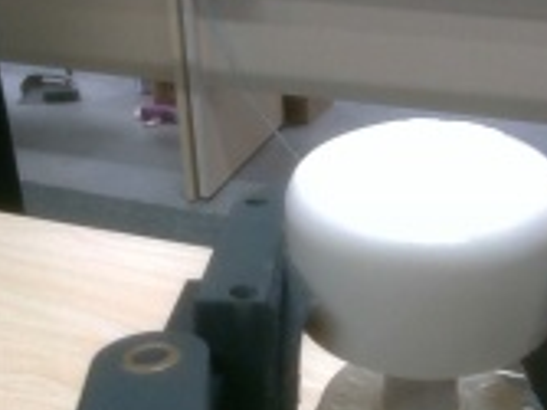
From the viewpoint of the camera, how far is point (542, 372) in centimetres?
9.1

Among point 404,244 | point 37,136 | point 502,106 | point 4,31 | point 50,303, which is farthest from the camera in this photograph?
point 37,136

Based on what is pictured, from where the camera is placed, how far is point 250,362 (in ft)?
0.249

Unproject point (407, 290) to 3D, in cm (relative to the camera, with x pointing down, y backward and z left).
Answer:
(0.9, -7.6, -1.5)

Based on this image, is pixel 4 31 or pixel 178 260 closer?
pixel 178 260

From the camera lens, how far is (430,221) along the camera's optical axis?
0.076 metres

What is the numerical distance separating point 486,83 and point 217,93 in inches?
26.80

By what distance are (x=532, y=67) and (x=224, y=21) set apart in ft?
2.266

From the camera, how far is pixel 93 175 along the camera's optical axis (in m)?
2.070

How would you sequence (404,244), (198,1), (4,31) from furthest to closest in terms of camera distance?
(4,31), (198,1), (404,244)

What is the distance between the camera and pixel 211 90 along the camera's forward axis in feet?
5.793

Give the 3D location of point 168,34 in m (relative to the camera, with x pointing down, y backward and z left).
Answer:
(-0.403, -1.708, 0.242)

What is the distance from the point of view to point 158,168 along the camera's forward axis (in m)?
2.084

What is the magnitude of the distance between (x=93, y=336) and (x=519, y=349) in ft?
1.336

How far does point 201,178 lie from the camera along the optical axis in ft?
6.116

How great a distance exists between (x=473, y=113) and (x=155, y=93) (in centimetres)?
123.5

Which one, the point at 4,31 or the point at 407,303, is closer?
the point at 407,303

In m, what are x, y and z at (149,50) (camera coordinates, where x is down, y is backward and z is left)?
(-0.373, -1.754, 0.295)

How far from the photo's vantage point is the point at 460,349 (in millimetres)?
78

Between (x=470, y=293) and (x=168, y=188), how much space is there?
1.926 metres

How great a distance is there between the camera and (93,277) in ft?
1.682

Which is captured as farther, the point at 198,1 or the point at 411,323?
the point at 198,1
